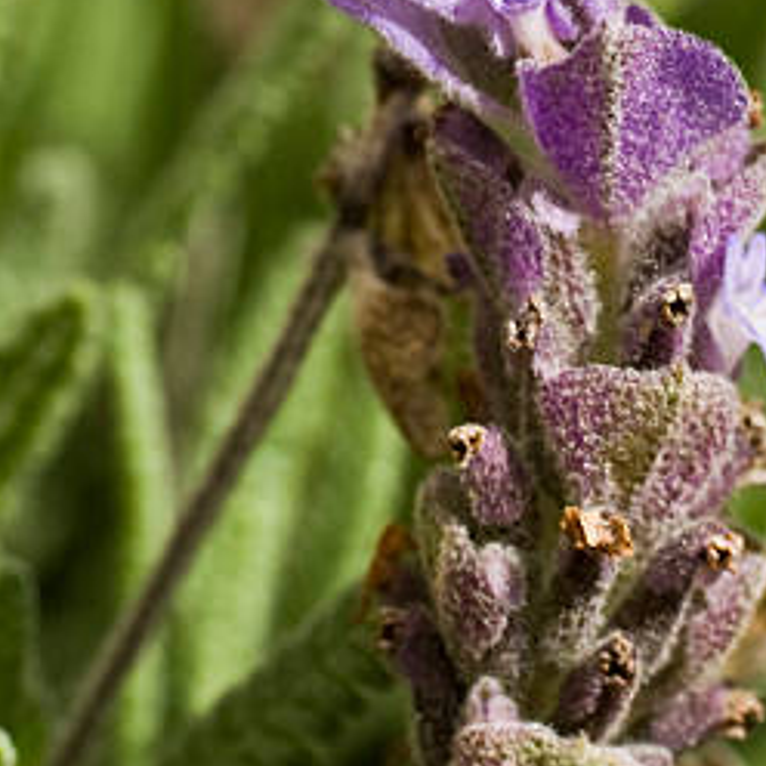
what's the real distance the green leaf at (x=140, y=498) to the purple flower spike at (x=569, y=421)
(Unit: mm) 39 millimetres
